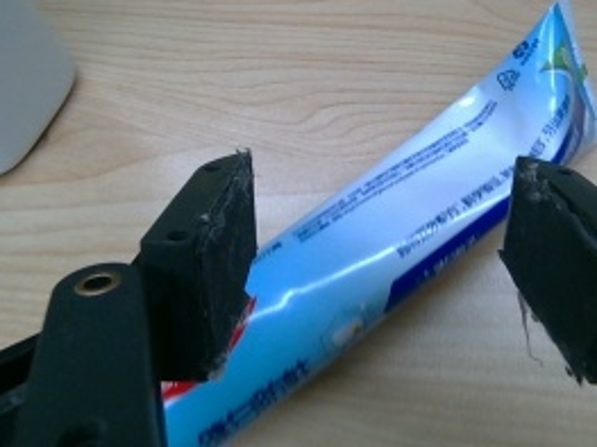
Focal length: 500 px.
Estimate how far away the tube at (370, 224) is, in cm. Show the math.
Real size ≈ 3.7 cm
Edges: (342, 191), (421, 285)
Size in the image = √((421 - 342)² + (285 - 191)²) = 123 px
Distance = focal length × real size / size in the image = 500 × 3.7 / 123 = 15.0 cm
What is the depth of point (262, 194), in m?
0.185
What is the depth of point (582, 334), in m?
0.077
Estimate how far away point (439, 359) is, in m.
0.155
